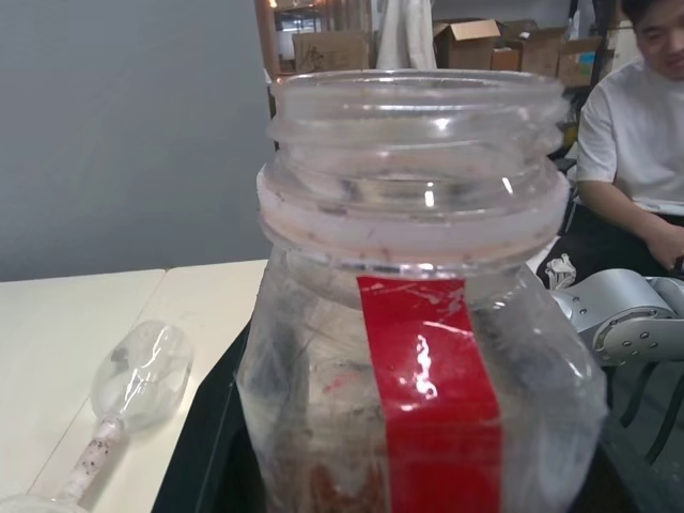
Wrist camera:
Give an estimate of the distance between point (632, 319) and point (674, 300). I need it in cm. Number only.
3.9

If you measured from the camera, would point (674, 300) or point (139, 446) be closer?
point (674, 300)

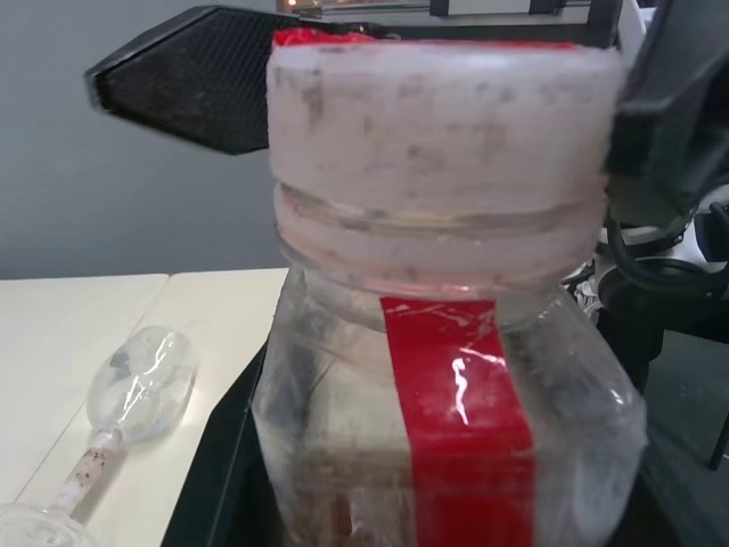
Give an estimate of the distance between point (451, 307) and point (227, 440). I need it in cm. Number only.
3.6

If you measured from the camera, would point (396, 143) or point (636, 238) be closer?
point (396, 143)

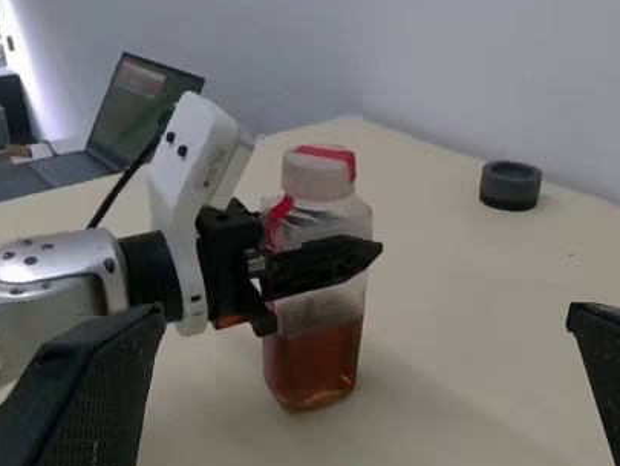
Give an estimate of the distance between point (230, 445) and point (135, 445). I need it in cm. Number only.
27.2

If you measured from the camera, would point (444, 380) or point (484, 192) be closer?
point (444, 380)

